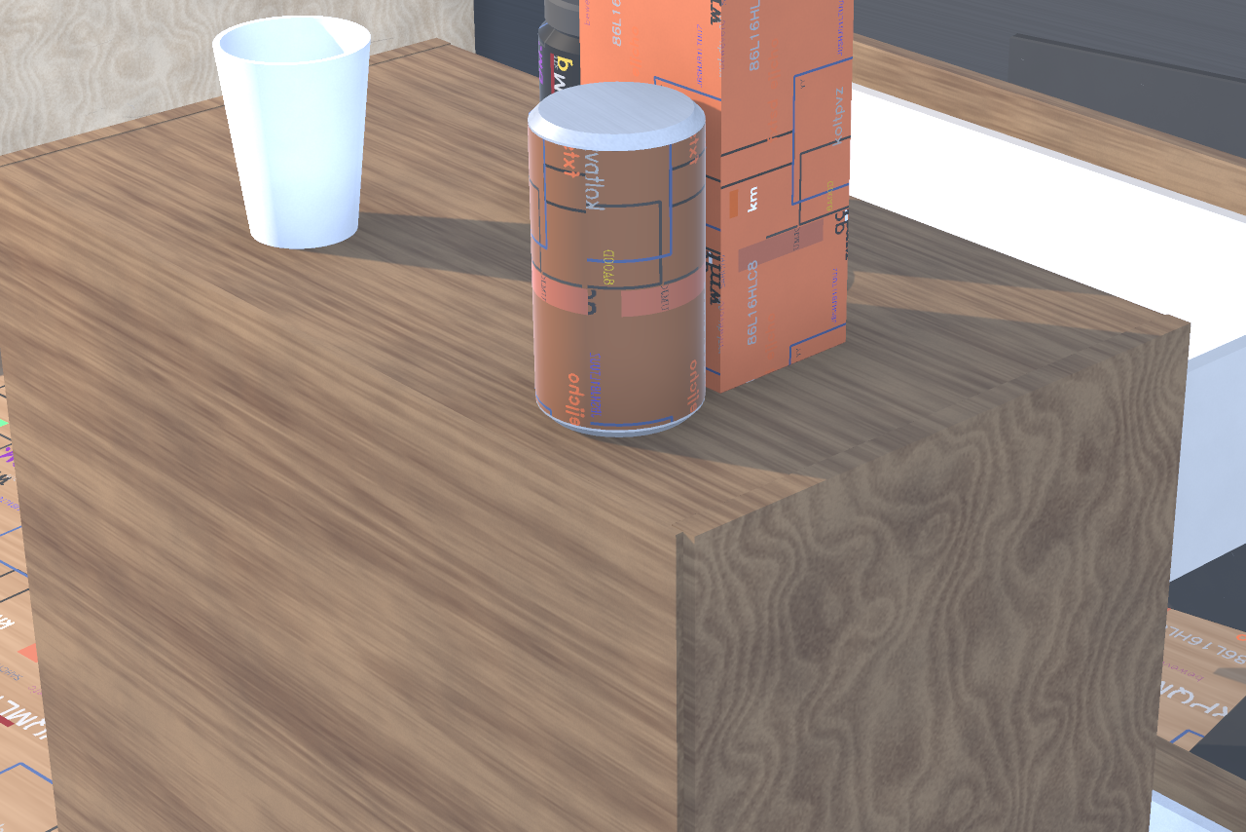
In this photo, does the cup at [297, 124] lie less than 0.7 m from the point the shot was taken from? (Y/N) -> N
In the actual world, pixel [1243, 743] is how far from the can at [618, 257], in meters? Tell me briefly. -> Best guess: 0.76 m.
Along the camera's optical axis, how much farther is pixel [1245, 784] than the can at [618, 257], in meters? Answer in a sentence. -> Pixel [1245, 784] is 0.35 m farther back.
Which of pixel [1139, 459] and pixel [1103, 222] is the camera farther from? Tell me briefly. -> Looks like pixel [1103, 222].
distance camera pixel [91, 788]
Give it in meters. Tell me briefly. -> Close to 1.45 m.
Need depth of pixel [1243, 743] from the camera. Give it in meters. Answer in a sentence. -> I'd say 1.65 m.
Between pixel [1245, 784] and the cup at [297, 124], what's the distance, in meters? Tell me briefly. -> ~0.57 m
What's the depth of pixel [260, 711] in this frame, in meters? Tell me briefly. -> 1.28 m, roughly.
